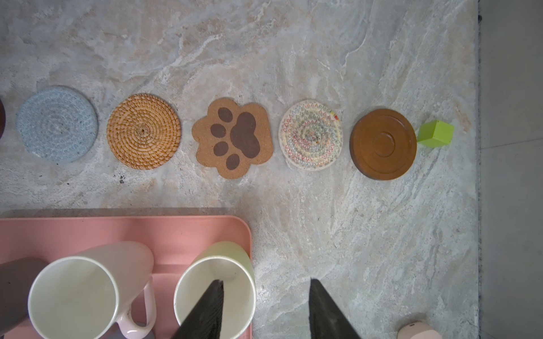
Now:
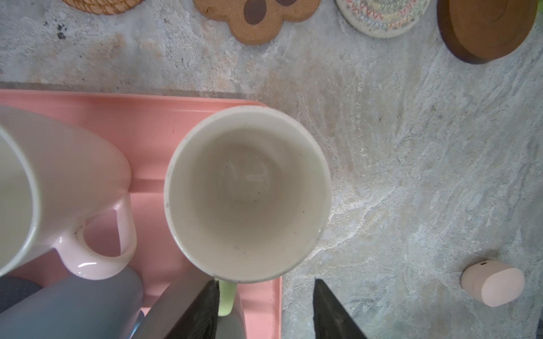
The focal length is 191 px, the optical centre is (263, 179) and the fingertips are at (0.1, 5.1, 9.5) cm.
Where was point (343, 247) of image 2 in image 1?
[299, 311]
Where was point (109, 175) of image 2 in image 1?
[142, 267]
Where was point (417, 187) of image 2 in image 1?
[351, 265]
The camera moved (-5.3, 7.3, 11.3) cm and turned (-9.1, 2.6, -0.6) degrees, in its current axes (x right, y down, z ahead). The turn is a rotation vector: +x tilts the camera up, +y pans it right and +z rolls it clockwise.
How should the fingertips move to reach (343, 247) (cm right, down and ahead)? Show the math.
Same point in image 1: (299, 311)
Lens distortion: small
Corrected for the turn = (299, 311) rotated by (9.1, -2.6, 0.6) degrees = (286, 270)
Parallax in x = 286 - 343 = -57 px
Pixels from centre = 286 - 263 = 23 px
Depth = (focal length * move right - pixels from centre * move ahead) / parallax = (191 * (-5.3) - 23 * 11.3) / (-57) = (-1012.3 - 259.9) / (-57) = -1272.2 / (-57) = 22.3 cm
Right of the camera ≈ 9.4 cm
Down from the camera ≈ 7.5 cm
Offset = (right, down, depth) - fingertips = (9.4, 7.5, 22.3) - (0.1, 5.1, 9.5) = (9.3, 2.4, 12.8) cm
Between the fingers? no
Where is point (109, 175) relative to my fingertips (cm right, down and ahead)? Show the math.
Same point in image 1: (142, 267)
Lens distortion: small, but non-square pixels can throw off triangulation
Depth by eye ≈ 14.5 cm
Right of the camera = (x - centre x) * depth / focal length = (109 - 263) * 14.5 / 191 = -11.7 cm
Down from the camera = (y - centre y) * depth / focal length = (175 - 179) * 14.5 / 191 = -0.3 cm
Offset = (right, down, depth) - fingertips = (-11.7, -0.3, 14.5) - (0.1, 5.1, 9.5) = (-11.8, -5.4, 5.0) cm
Between the fingers? no
